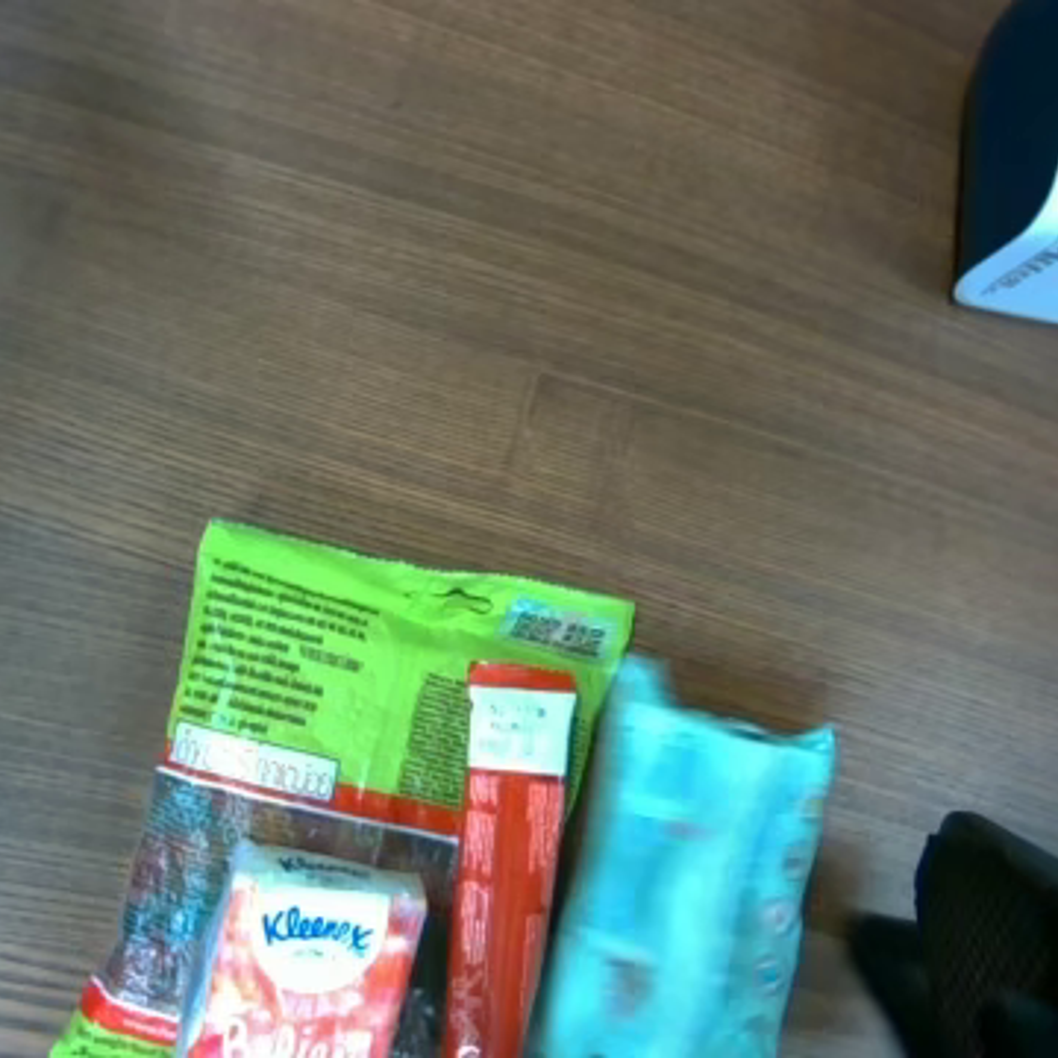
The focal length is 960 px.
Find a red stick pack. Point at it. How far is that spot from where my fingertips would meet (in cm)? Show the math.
Where the fingertips would meet: pixel (439, 868), depth ≈ 9.5 cm
Red stick pack: pixel (521, 695), depth ≈ 28.9 cm
Ahead = object depth - fingertip depth = 28.9 - 9.5 = 19.4 cm
Right of the fingertips ≈ 2.3 cm
Down from the fingertips ≈ 1.6 cm
Distance = √(ahead² + right² + down²) = √(19.4² + 2.3² + 1.6²) = 19.6 cm
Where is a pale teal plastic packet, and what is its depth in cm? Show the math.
Pixel: (677, 927)
Edges: (584, 854), (802, 904)
Span in the image = √((802 - 584)² + (904 - 854)²) = 224 px
True span ≈ 7.1 cm
Distance from the camera = focal length × true span / span in the image = 960 × 7.1 / 224 = 30.4 cm
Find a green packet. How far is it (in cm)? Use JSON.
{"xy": [339, 636], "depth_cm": 28.8}
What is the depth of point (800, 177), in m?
0.361
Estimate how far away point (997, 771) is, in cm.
35.8
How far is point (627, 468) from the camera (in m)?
0.335
